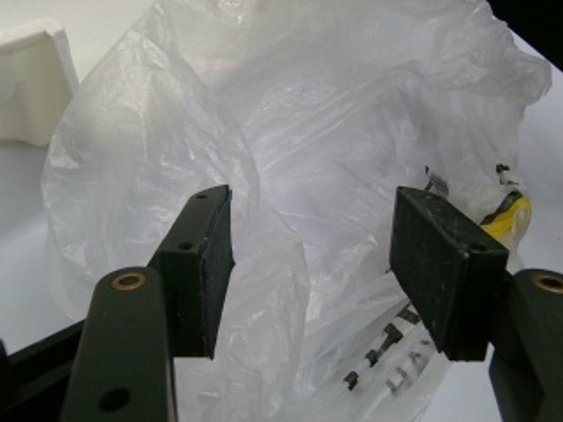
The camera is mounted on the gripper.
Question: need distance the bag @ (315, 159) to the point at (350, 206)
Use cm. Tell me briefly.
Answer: Best guess: 4 cm.

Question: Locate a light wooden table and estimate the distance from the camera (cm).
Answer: I can't answer that: there isn't a light wooden table in the photo.

